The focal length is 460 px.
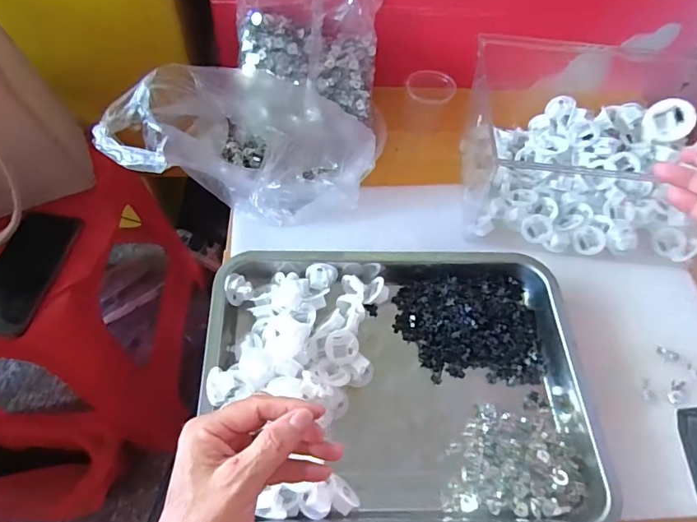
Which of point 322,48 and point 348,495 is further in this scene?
point 322,48

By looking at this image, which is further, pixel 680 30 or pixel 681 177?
pixel 680 30

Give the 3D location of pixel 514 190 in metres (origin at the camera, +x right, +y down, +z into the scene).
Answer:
(0.212, -0.092, 0.605)

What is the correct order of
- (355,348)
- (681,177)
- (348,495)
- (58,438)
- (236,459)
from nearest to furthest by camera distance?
(236,459) → (681,177) → (348,495) → (355,348) → (58,438)

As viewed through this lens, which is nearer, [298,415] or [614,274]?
[298,415]

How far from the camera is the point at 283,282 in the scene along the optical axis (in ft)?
1.646

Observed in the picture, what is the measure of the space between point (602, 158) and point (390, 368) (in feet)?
1.229

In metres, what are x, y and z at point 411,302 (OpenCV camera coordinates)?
(0.069, 0.047, 0.521)

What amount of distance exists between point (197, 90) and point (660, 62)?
685 mm

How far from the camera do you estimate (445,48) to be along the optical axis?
2.418 ft

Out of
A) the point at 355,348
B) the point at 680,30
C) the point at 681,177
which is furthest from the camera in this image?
the point at 680,30

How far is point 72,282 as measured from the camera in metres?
0.592

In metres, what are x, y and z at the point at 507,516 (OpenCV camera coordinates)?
(0.139, 0.225, 0.419)

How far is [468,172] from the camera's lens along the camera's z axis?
63.2 cm

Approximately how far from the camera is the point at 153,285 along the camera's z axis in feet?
4.348

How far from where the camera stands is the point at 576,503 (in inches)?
17.09

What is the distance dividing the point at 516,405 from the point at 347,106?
0.413 m

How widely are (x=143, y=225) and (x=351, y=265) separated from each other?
0.686 metres

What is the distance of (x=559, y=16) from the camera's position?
708mm

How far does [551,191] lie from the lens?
605 millimetres

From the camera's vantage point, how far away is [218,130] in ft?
1.895

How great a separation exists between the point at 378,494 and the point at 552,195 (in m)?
0.419

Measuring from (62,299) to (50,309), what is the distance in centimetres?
1.9
